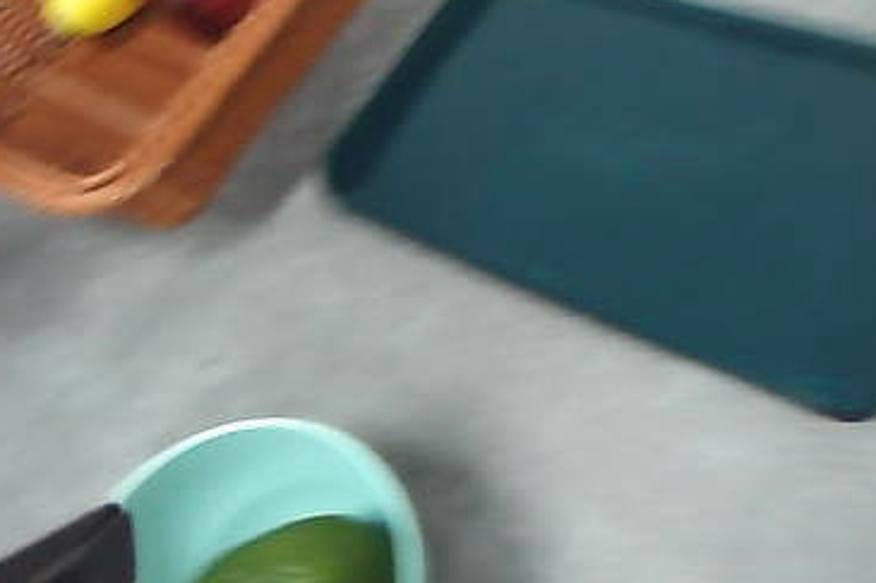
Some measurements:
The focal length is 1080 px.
fingertips to the bowl @ [195, 495] = 280 mm.
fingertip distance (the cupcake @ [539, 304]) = No cupcake in this image.
